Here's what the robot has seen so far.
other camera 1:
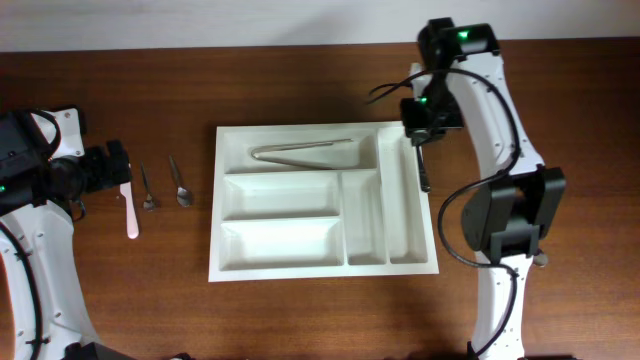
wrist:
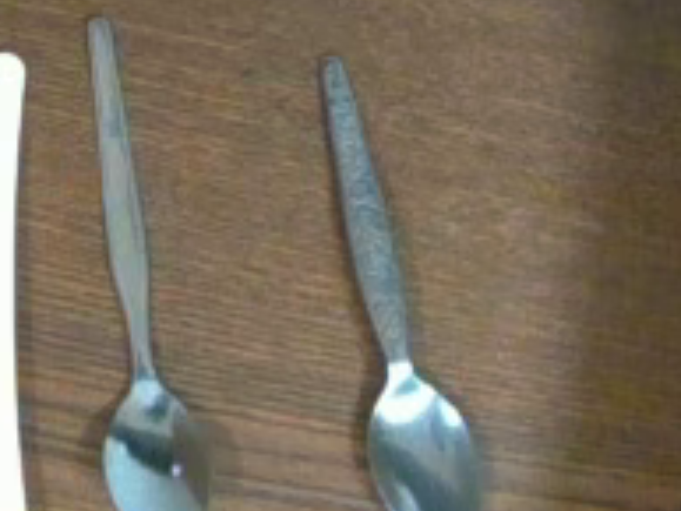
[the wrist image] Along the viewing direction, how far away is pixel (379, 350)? ~315 mm.
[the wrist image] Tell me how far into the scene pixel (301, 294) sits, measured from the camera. ~312 mm.
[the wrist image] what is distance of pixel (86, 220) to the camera ~301 mm.
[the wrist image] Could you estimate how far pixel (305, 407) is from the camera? ~309 mm.
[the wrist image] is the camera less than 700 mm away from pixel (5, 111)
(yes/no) Yes.
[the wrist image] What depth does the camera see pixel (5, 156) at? ~297 mm.
